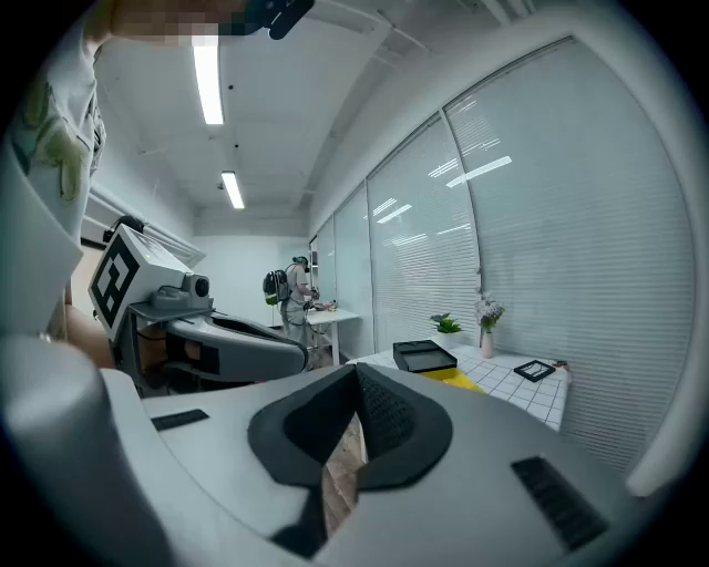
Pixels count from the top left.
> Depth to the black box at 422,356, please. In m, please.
0.7 m
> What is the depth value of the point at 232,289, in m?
3.7 m
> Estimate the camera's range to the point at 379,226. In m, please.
1.7 m
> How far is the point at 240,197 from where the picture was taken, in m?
2.8 m
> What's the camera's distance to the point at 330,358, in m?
2.6 m
